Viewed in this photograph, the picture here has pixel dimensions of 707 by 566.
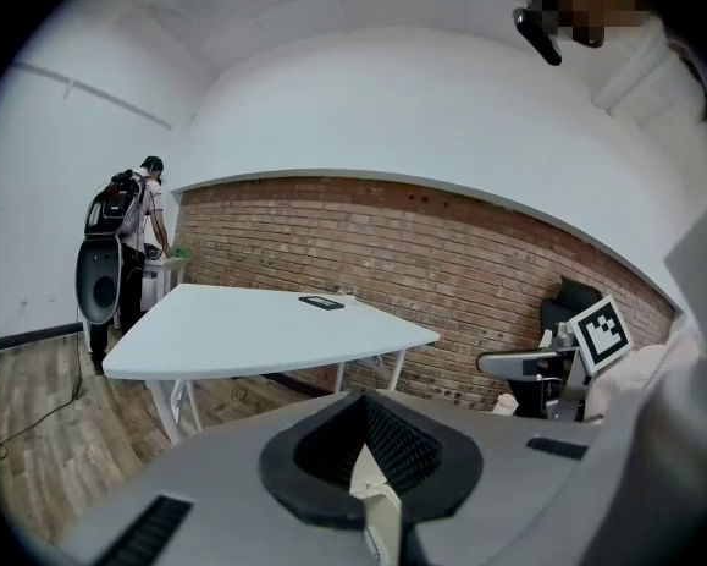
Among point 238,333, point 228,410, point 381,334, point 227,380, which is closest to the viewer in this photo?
point 238,333

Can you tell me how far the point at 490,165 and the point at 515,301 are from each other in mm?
731

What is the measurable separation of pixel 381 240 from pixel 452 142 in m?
0.651

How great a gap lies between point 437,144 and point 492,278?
2.480 feet

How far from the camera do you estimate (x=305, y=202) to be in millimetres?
1118

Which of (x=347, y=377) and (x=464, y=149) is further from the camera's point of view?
(x=347, y=377)

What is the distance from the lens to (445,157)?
77.0cm

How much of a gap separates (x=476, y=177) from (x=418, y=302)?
710 millimetres

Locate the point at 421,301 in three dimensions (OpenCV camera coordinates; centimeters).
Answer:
(36.8, 9.7, 94.9)

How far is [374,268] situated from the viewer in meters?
1.013

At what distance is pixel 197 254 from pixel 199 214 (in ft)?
1.277

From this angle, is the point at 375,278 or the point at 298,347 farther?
the point at 375,278

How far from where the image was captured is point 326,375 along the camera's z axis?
3.632 feet

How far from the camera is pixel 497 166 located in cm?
70.1

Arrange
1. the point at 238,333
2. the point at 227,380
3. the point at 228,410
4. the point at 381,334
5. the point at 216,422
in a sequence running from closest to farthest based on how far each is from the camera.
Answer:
the point at 238,333
the point at 381,334
the point at 216,422
the point at 228,410
the point at 227,380

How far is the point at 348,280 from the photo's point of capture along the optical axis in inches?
41.41

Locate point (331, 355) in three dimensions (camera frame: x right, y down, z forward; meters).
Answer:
(-0.042, 0.137, 0.334)

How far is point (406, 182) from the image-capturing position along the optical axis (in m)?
0.905

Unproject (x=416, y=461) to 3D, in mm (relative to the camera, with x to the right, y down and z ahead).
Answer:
(25, 72, 53)

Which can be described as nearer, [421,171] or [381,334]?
[381,334]

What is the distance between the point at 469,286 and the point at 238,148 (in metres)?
1.827

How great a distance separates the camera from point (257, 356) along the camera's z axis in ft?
0.891

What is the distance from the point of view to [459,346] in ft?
2.937
